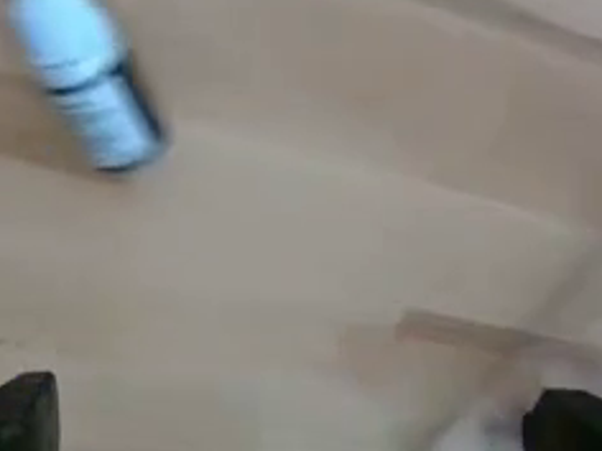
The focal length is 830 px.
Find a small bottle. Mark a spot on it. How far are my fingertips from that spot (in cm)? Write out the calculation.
Where the fingertips would meet: at (303, 415), depth ≈ 11.0 cm
Small bottle: at (62, 24), depth ≈ 15.9 cm
Forward = object depth - fingertip depth = 15.9 - 11.0 = 4.9 cm
Right of the fingertips ≈ -4.2 cm
Down from the fingertips ≈ -6.7 cm
Straight-line distance = √(forward² + right² + down²) = √(4.9² + (-4.2)² + (-6.7)²) = 9.3 cm
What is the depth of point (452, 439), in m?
0.302
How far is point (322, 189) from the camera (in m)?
0.211
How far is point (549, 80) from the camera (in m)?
0.197
